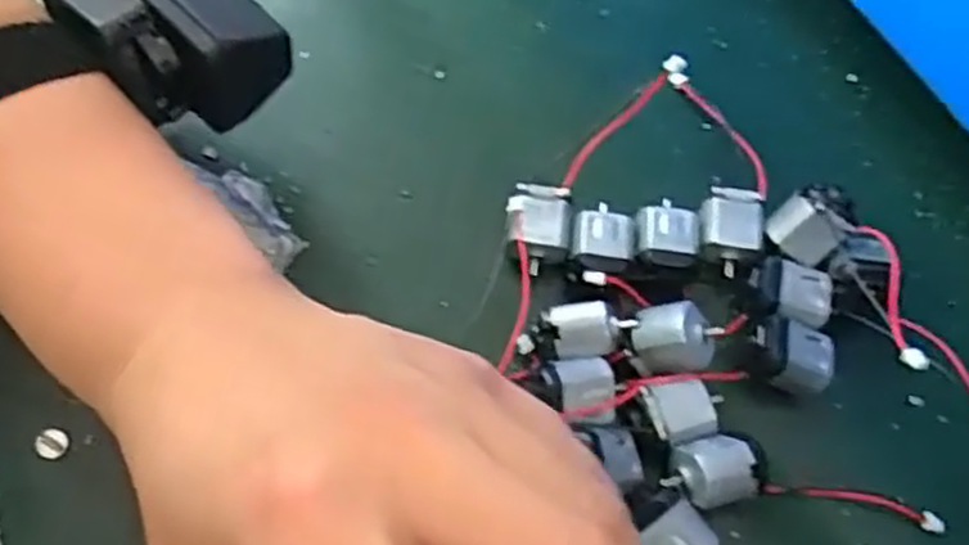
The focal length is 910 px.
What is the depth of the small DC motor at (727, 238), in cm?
28.3
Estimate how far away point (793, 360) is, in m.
0.259
